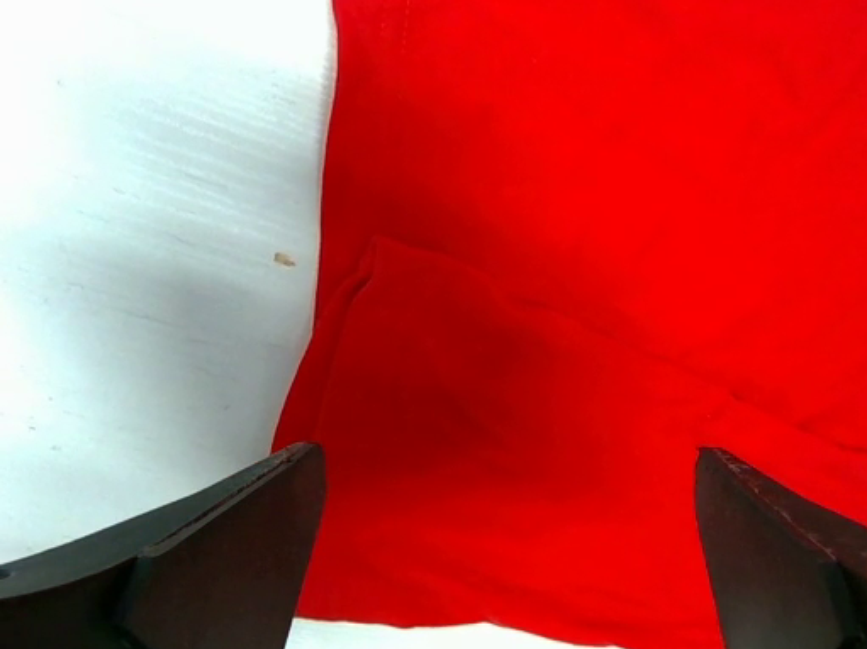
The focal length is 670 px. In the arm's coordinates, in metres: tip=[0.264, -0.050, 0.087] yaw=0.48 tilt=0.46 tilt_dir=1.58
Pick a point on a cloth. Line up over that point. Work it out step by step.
Cloth: pixel (650, 217)
Spot straight below the gripper: (464, 329)
Offset right in the picture ≈ 0.060 m
Offset up in the picture ≈ 0.033 m
Picture right, in the arm's axes = (cos(yaw), sin(yaw)) = (cos(0.48), sin(0.48)) = (0.887, 0.462)
Picture up, in the arm's axes = (-sin(yaw), cos(yaw)) = (-0.462, 0.887)
Move = offset right × picture right + offset up × picture up = 0.060 × (0.887, 0.462) + 0.033 × (-0.462, 0.887) = (0.038, 0.057) m
New position = tip + move = (0.264, -0.050) + (0.038, 0.057) = (0.302, 0.007) m
Length of the move = √(0.038² + 0.057²) = 0.069 m
Already lined up (within 0.02 m)? 0.069 ≥ 0.02, so no
